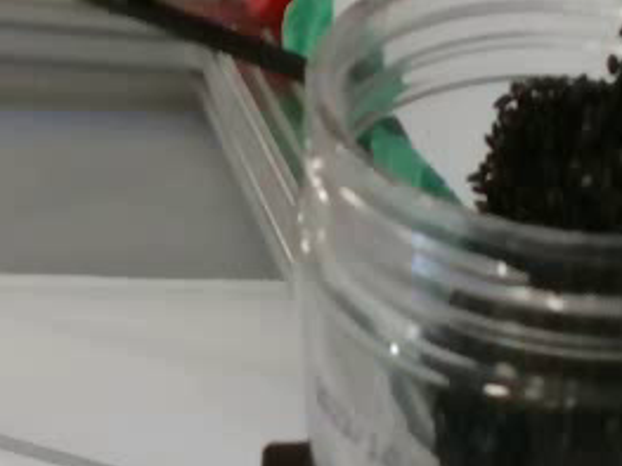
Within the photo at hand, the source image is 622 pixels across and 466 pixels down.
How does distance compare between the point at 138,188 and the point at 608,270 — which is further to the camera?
the point at 138,188

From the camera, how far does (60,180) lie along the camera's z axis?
1026mm

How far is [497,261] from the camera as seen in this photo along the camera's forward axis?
132 mm

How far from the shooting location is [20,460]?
2.547 ft

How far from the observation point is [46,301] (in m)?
0.901

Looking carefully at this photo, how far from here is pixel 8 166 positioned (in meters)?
1.027

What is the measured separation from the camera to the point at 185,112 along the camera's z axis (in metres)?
1.154

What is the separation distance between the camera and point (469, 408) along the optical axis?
140 millimetres

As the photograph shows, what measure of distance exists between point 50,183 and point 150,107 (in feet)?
0.517

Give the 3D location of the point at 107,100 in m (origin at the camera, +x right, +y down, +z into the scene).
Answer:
(-0.163, -0.106, 1.141)

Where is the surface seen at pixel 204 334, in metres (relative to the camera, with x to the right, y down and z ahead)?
(-0.068, 0.065, 0.906)

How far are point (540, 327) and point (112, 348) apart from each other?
0.757 m

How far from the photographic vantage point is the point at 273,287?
966 millimetres

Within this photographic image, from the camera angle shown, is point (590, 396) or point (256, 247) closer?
point (590, 396)

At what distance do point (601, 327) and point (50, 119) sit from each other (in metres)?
0.998

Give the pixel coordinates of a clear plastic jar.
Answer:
(578, 379)

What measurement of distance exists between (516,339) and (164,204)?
0.903 metres
